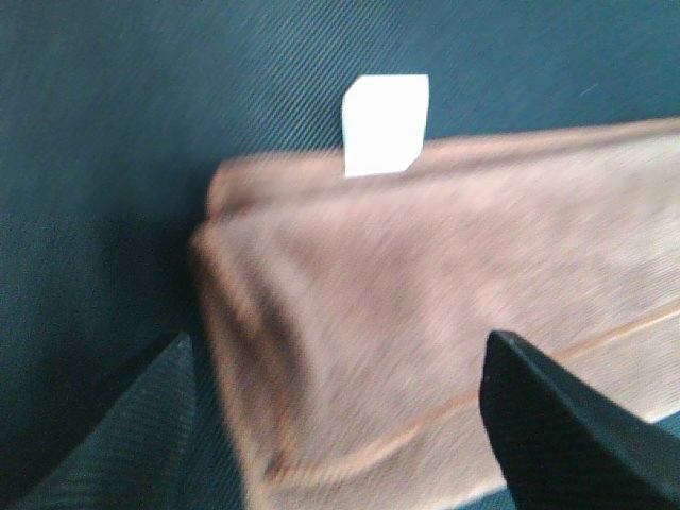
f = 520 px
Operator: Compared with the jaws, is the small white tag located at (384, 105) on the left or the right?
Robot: Looks like right.
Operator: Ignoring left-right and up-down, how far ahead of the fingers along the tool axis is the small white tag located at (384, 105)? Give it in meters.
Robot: Roughly 0.102 meters.
